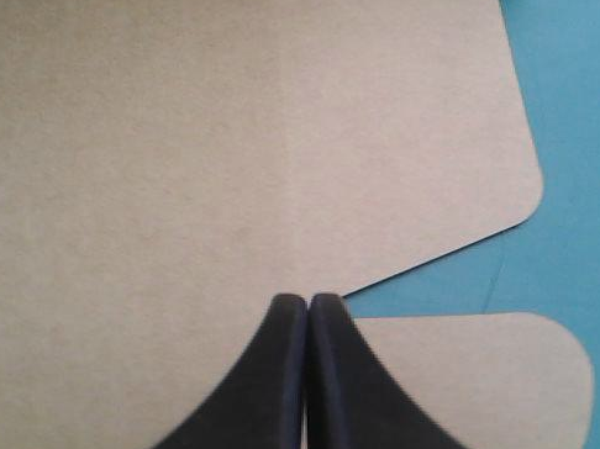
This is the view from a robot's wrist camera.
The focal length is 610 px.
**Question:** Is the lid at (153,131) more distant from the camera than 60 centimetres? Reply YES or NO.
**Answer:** NO

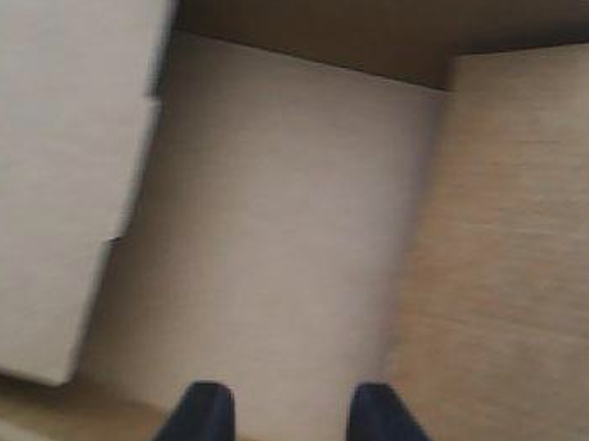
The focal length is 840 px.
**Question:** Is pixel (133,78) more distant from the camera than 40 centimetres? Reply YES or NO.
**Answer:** NO

